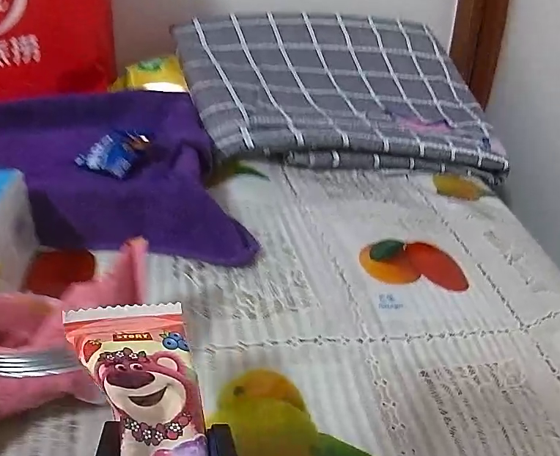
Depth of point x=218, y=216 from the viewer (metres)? Point x=218, y=216 sits about 0.268 m away.
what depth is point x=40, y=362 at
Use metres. 0.141 m.
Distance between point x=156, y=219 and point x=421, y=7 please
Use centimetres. approx 50.9 cm
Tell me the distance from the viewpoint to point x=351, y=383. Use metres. The camera is 0.207 m from point x=351, y=383.
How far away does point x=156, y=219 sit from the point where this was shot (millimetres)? Depth: 259 mm.
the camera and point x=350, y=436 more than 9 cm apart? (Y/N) Y
